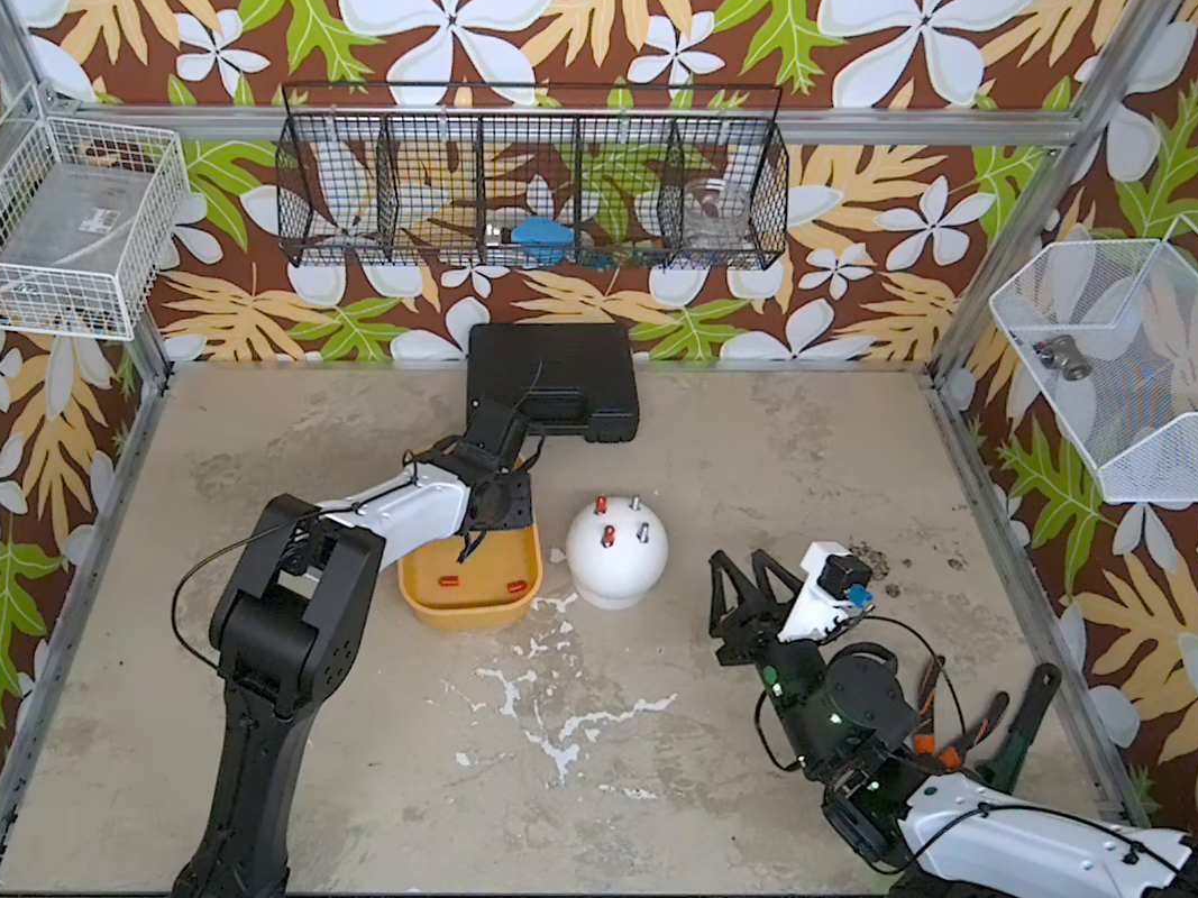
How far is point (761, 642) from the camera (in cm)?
71.9
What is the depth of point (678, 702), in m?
0.912
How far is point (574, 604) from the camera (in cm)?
98.3
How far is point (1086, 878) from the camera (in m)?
0.493
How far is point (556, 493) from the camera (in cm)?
108.6
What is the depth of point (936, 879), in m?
0.605
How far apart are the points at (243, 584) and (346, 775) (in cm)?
37.3
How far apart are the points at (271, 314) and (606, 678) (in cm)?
70.0
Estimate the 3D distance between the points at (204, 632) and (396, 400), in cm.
41.5
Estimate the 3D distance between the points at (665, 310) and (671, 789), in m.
0.651
